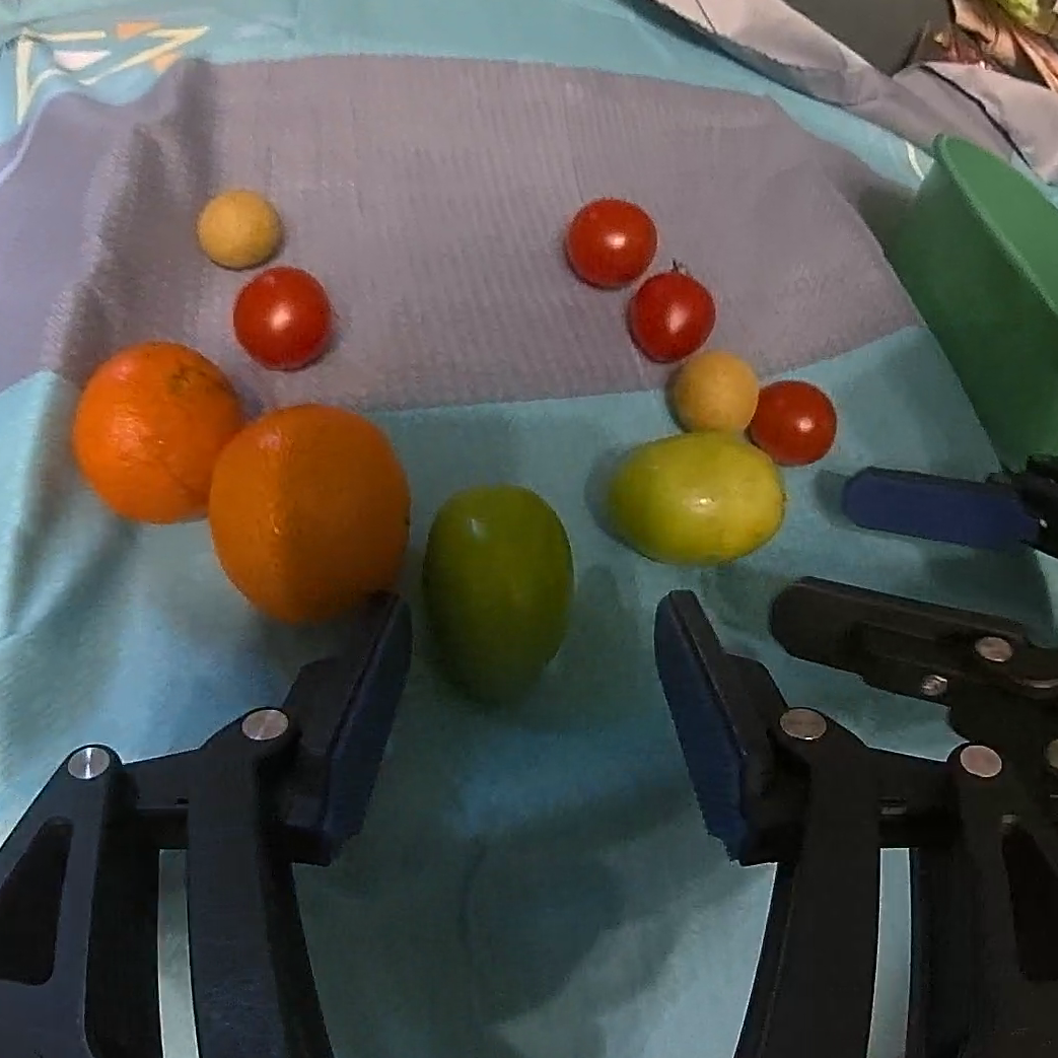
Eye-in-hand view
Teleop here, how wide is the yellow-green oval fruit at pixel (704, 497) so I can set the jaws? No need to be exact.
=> About 0.04 metres across.
